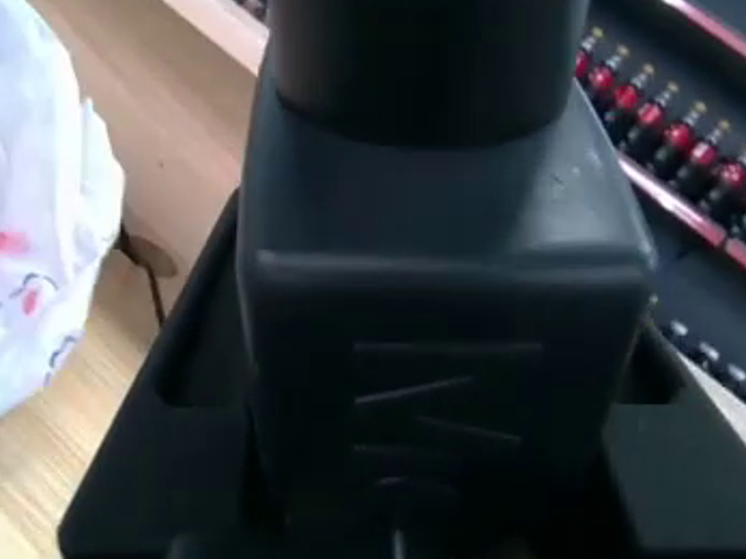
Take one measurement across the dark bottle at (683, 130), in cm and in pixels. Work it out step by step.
Actual size ≈ 21.7 cm
Edge pixels: (656, 174), (701, 102)
Size in the image = sqrt((701 - 656)^2 + (174 - 102)^2) = 85 px
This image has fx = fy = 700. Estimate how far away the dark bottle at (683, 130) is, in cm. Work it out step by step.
Depth = focal length * actual size / size in the image = 700 * 21.7 / 85 = 178.7 cm
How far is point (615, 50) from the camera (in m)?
1.816
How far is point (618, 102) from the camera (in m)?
1.805
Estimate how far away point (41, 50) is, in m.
0.347
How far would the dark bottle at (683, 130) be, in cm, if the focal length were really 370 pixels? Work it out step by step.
Depth = focal length * actual size / size in the image = 370 * 21.7 / 85 = 94.5 cm
